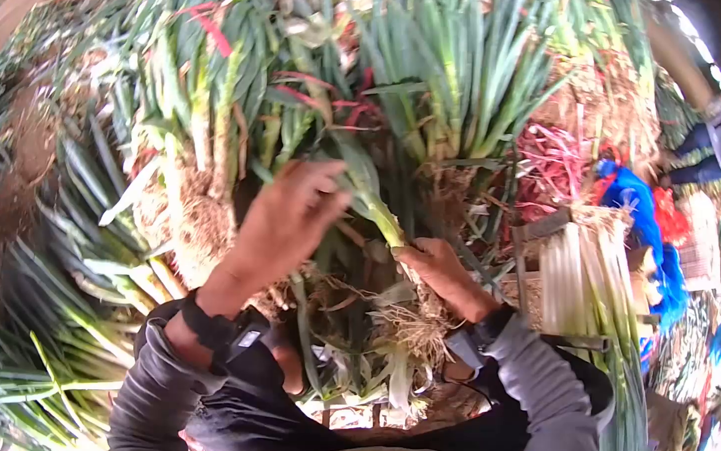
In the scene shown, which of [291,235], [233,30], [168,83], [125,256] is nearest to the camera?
[291,235]

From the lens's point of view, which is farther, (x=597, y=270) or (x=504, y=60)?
(x=504, y=60)

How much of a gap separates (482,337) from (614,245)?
1.702 ft

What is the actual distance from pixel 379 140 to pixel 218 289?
66.5 centimetres

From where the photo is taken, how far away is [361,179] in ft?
1.856

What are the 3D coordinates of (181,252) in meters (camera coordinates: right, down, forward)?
(-0.383, 0.054, 0.576)

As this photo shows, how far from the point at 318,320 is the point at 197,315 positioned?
1.548 ft

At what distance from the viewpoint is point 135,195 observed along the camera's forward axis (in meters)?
0.596

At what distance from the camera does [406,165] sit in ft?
2.517

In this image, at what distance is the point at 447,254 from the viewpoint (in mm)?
427

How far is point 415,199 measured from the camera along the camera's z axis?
759 mm

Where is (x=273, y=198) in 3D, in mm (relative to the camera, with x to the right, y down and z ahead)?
(-78, -25, 268)

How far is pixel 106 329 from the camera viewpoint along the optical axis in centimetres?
57.0

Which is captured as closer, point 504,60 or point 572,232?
point 572,232

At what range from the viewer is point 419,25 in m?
0.699

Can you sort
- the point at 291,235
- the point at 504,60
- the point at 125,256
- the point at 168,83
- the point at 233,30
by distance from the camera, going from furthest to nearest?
1. the point at 504,60
2. the point at 125,256
3. the point at 233,30
4. the point at 168,83
5. the point at 291,235

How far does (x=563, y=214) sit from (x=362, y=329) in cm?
51.8

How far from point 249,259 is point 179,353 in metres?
0.118

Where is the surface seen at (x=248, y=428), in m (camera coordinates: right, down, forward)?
(-0.142, 0.264, 0.314)

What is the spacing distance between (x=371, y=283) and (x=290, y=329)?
227 mm

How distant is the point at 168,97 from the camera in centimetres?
51.8

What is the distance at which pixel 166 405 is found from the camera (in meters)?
0.215

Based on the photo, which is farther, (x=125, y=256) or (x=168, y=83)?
(x=125, y=256)
